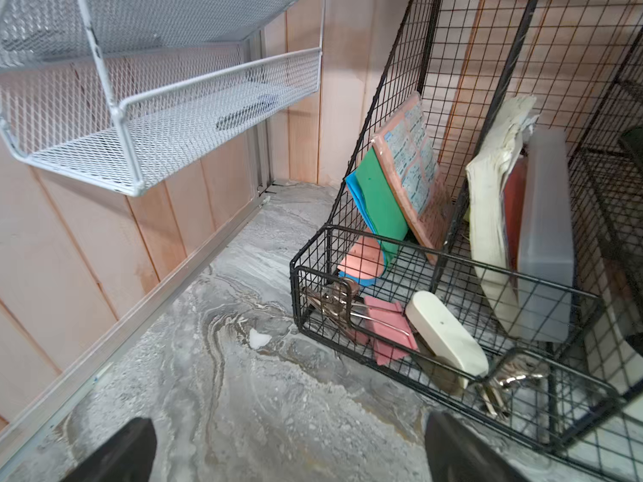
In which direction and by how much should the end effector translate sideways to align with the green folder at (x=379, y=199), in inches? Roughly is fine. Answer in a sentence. To line the gripper up with the green folder at (x=379, y=199), it needs to move 3in right.
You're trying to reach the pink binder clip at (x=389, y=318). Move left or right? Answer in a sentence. Horizontally, the pink binder clip at (x=389, y=318) is offset from the gripper to the right.
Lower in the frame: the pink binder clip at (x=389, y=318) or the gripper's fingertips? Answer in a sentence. The gripper's fingertips are lower in the frame.
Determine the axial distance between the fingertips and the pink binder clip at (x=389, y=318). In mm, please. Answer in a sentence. Moving straight along its axis, the tool tip reaches the level of the pink binder clip at (x=389, y=318) after 121mm.
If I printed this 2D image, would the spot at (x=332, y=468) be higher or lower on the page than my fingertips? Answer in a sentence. In the 2D image, the spot at (x=332, y=468) appears lower than the fingertips.
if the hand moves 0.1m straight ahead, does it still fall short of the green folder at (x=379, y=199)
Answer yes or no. yes
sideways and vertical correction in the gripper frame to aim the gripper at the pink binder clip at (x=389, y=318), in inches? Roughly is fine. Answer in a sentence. In the tool frame, pointing the fingers straight at the pink binder clip at (x=389, y=318) calls for a shift of 3in right and 2in down.
